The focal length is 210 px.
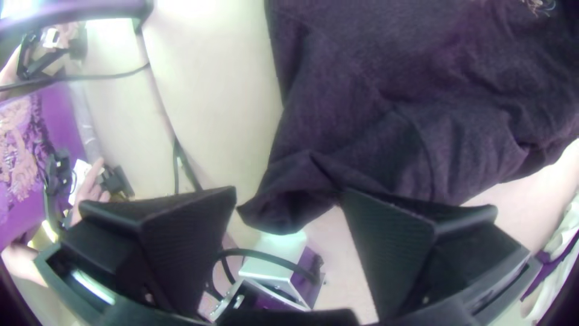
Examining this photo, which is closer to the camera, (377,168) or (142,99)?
(377,168)

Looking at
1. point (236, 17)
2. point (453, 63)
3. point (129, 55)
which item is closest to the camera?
point (453, 63)

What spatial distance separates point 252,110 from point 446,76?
0.141 m

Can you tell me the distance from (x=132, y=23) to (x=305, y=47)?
0.243m

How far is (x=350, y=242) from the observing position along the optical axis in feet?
0.565

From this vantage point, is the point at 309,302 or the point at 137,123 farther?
the point at 137,123

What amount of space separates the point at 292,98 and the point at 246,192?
0.381 ft

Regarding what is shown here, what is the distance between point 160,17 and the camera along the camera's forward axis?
0.167 meters

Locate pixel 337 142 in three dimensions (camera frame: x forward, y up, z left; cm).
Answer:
(11.9, -0.2, -2.7)

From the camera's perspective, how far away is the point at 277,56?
0.404ft

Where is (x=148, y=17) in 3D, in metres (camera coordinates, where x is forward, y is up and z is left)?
(0.173, 0.145, 0.171)

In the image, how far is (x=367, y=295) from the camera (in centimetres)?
19.4

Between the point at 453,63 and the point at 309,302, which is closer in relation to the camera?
the point at 453,63

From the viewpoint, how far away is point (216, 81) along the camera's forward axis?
0.166 meters

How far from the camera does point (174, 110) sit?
0.199 metres

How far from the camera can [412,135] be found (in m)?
0.100

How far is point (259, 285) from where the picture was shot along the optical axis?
0.150 meters

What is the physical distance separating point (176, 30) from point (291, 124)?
0.158 m

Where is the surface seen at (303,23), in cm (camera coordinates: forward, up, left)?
(10.9, 6.8, -0.8)

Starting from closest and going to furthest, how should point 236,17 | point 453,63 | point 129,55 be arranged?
point 453,63, point 236,17, point 129,55

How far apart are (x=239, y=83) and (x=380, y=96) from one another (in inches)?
4.22

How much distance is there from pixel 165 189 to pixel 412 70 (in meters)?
0.327

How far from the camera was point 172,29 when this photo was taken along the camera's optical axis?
16.6 cm
